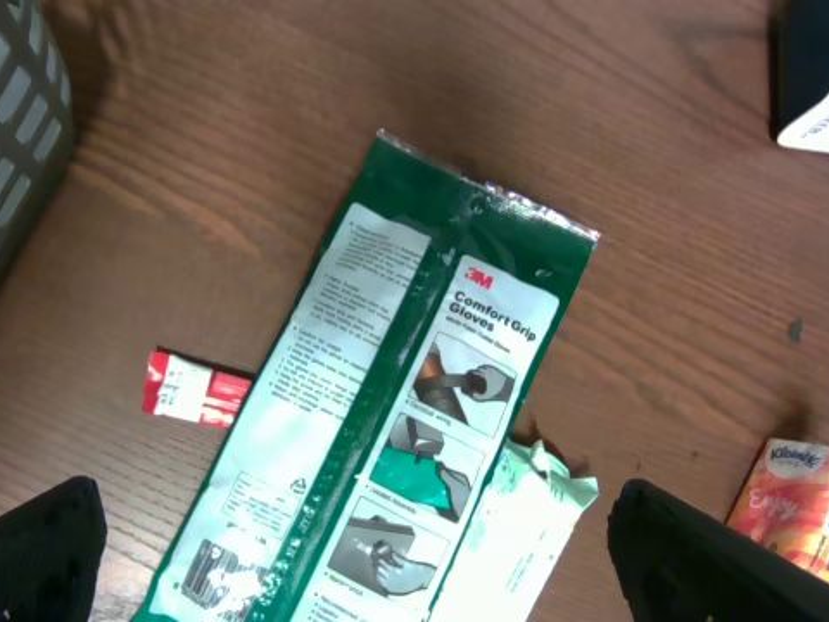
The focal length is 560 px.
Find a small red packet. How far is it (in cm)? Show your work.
Location: (194, 394)
Endpoints: (146, 380), (243, 399)
Apparent size = sqrt((243 - 146)**2 + (399 - 380)**2) = 99 px
True size ~ 5.3 cm
Distance from the camera = focal length * true size / apparent size = 560 * 5.3 / 99 = 30.0 cm
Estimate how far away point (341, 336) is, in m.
0.301
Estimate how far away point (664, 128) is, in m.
0.365
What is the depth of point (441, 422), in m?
0.292
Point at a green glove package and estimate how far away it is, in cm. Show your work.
Location: (323, 536)
Endpoints: (260, 373), (493, 490)
Apparent size = sqrt((493 - 260)**2 + (490 - 373)**2) = 261 px
True size ~ 13.7 cm
Distance from the camera = focal length * true size / apparent size = 560 * 13.7 / 261 = 29.4 cm
